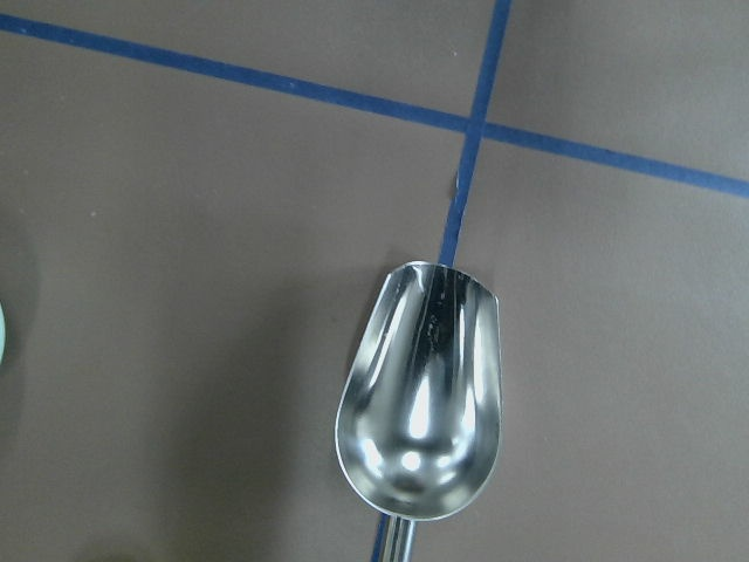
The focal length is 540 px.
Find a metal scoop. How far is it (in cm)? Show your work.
Position in the image: (419, 410)
Opposite edges: (417, 262), (417, 520)
Size in the image = 520 - 262 = 258 px
Real size: about 15.1 cm
Depth = focal length * real size / size in the image = 540 * 15.1 / 258 = 31.6 cm
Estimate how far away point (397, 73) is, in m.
0.341
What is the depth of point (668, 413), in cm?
35.6
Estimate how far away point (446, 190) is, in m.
0.345
